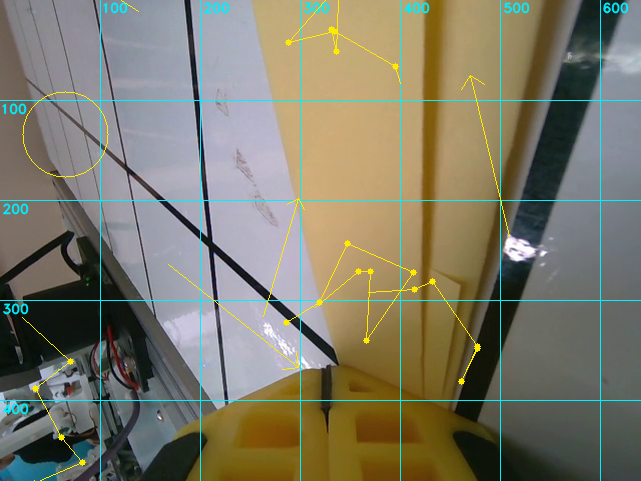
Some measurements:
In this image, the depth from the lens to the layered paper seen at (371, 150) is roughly 6.4 centimetres.
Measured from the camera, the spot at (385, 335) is 7.5 centimetres away.
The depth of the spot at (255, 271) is 11.7 centimetres.
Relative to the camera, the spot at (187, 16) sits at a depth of 10.6 centimetres.
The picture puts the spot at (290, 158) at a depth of 8.2 centimetres.
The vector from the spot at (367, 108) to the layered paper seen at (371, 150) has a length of 0.6 centimetres.
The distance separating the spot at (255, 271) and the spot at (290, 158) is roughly 4.5 centimetres.
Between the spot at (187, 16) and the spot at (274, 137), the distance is 4.9 centimetres.
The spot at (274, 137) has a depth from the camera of 9.0 centimetres.
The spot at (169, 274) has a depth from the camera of 19.7 centimetres.
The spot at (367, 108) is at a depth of 6.2 centimetres.
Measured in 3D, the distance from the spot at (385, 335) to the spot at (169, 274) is 14.9 centimetres.
